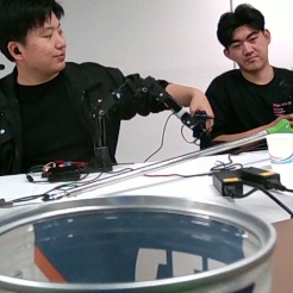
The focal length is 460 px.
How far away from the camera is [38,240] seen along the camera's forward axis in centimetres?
15.0

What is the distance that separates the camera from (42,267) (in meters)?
0.148

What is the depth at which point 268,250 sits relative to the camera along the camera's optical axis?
115mm

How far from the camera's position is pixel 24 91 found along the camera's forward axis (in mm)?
1474

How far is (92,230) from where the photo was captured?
6.21 inches

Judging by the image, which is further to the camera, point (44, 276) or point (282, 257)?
point (282, 257)

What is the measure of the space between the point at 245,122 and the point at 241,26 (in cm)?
35.1

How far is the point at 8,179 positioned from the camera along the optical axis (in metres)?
1.275

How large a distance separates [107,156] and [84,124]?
0.188 meters

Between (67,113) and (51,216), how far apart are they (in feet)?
4.386

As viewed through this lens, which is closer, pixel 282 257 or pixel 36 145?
pixel 282 257

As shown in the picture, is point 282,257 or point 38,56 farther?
point 38,56

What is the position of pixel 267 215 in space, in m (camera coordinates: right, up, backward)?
(0.207, -0.117, -0.782)

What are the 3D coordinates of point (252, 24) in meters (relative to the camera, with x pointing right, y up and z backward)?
(0.372, 0.430, -1.619)

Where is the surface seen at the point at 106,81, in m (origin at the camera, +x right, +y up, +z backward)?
(-0.132, 0.215, -1.543)

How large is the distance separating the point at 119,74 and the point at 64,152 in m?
0.345

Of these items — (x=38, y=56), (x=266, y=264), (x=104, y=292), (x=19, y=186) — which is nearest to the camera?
(x=104, y=292)

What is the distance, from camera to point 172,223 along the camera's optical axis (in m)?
0.154

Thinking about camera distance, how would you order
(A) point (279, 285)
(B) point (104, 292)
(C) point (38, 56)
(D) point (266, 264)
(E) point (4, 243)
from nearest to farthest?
(B) point (104, 292)
(D) point (266, 264)
(E) point (4, 243)
(A) point (279, 285)
(C) point (38, 56)

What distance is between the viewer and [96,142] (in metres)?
1.352

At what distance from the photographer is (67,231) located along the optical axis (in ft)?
0.509

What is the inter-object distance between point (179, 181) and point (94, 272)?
94.1 cm

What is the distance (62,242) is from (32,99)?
1368mm
